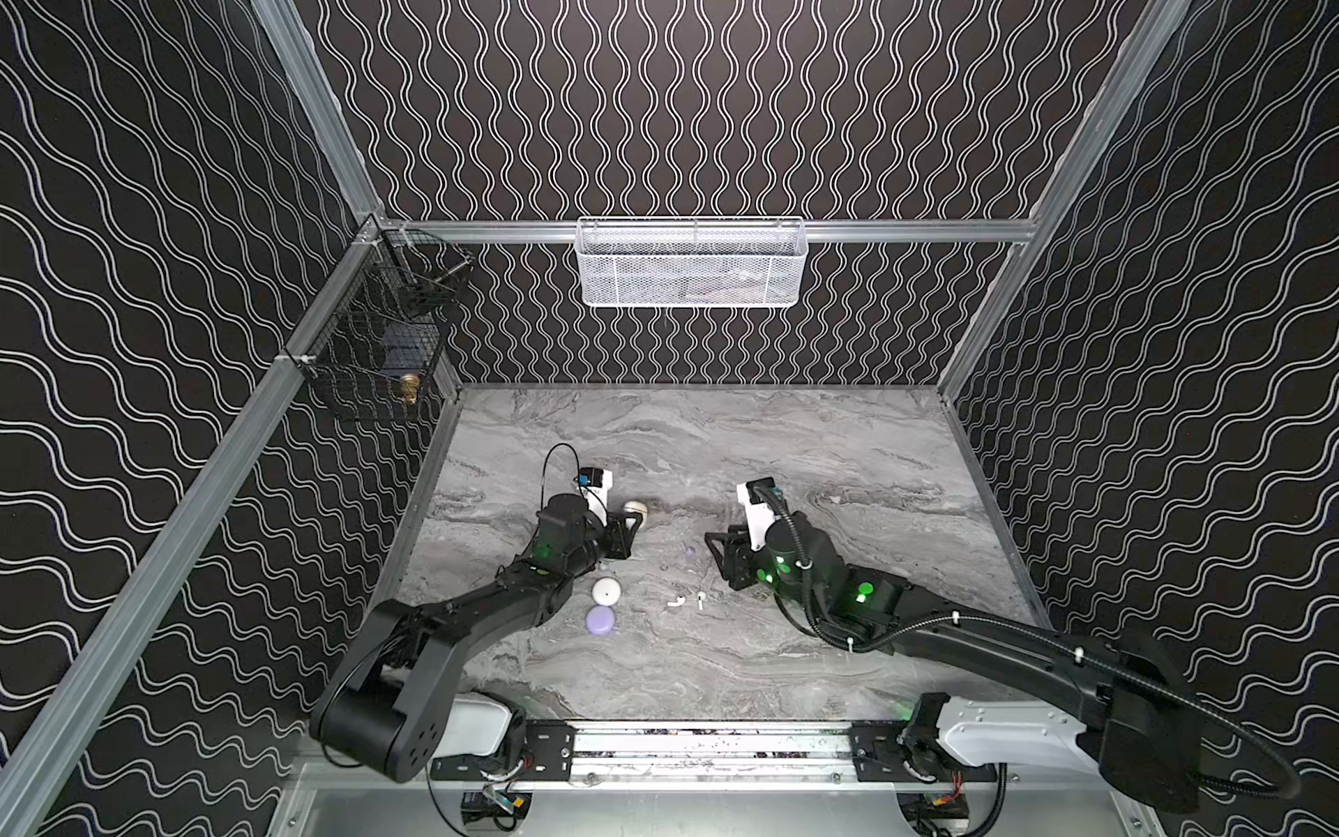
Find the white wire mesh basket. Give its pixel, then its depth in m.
(734, 268), 0.967 m
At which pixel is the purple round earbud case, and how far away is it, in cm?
(601, 619), 87.4 cm
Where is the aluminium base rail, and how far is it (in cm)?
(602, 755), 77.3 cm
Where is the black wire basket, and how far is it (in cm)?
(373, 340), 95.2 cm
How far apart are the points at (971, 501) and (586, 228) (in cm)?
90.5
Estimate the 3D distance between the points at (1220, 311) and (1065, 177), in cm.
36.6
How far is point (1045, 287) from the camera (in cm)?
94.7
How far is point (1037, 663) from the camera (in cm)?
46.4
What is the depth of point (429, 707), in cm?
43.8
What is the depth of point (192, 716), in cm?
59.6
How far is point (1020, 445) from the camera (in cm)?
101.7
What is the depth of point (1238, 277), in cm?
60.5
